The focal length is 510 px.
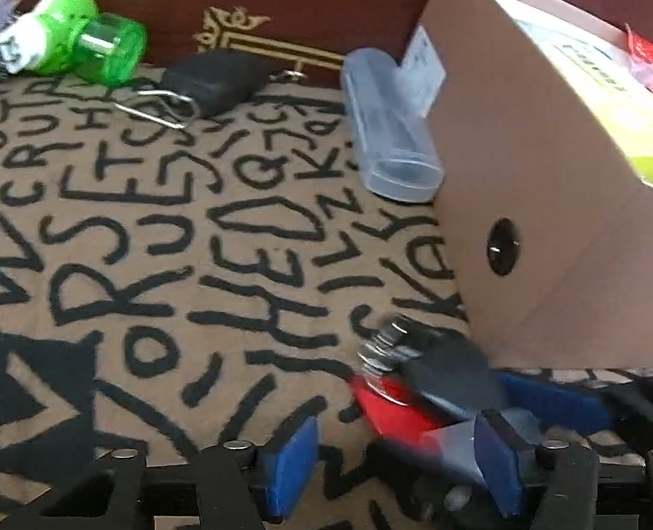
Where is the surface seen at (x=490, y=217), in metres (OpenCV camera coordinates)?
(0.076, -0.023, 0.231)

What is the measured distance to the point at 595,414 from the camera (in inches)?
6.54

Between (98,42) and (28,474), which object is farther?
(98,42)

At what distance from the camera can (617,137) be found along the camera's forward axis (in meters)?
0.169

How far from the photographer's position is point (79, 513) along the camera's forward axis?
0.259 feet

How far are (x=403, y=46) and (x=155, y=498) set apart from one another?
1.207 ft

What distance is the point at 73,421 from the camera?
15.3 cm

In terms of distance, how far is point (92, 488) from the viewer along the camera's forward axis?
0.084 m

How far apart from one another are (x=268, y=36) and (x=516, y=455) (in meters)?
0.346

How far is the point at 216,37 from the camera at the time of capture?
35.3cm

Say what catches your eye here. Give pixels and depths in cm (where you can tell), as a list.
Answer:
- brown cardboard box (584, 218): 16.8 cm
- black pouch (215, 79): 29.8 cm
- clear case (389, 129)
- green bottle (83, 35): 27.9 cm

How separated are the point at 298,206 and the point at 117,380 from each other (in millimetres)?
131

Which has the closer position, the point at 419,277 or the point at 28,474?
the point at 28,474

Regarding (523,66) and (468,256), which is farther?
(468,256)

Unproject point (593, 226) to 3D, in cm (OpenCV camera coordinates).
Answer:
(9.3, -1.5, 16.3)

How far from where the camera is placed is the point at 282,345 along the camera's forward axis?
7.82 inches

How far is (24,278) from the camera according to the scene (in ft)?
0.602

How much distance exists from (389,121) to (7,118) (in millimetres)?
228
